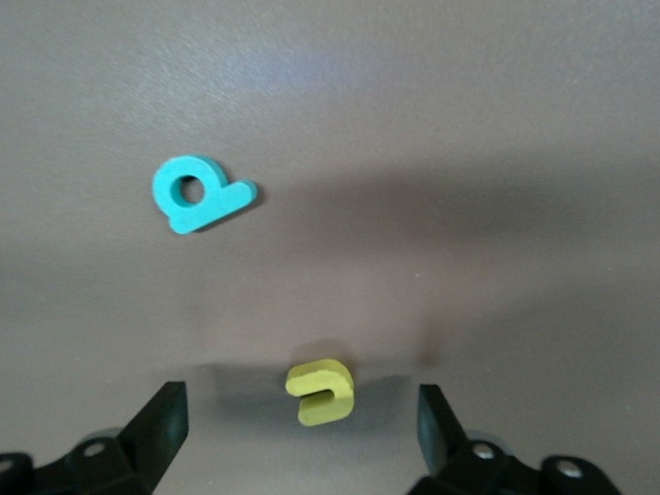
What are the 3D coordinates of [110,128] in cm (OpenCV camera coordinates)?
(-7.7, -4.2, 13.8)

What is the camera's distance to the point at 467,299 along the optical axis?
0.480 feet

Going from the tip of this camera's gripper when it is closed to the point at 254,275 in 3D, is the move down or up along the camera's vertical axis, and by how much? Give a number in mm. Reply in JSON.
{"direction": "up", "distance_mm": 50}

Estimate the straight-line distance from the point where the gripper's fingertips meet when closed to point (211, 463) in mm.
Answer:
54

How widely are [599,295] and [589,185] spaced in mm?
41

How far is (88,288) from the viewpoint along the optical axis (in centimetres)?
15.4

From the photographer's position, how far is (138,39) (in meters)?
0.130

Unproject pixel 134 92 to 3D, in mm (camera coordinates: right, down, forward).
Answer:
(-67, -53, 134)

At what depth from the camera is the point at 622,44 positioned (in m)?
0.122

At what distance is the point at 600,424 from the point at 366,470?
96 millimetres

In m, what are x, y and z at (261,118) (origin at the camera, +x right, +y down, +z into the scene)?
(-0.024, -0.044, 0.134)

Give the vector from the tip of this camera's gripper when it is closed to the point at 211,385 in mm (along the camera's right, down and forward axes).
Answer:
(-38, -4, -1)

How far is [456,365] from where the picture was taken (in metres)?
0.153

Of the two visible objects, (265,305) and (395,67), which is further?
(265,305)

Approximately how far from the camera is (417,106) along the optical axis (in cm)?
13.0

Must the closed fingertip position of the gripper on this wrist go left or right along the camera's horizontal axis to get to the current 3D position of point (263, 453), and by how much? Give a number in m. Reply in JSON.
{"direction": "left", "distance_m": 0.019}

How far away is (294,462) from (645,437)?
14.1cm

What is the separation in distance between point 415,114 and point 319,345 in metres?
0.091

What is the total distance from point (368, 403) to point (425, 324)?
0.134 feet

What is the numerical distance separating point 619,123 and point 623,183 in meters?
0.020

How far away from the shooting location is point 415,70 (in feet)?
0.419

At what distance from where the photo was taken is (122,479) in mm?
87

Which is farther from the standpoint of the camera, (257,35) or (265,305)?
(265,305)

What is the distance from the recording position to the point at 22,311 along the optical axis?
159 millimetres
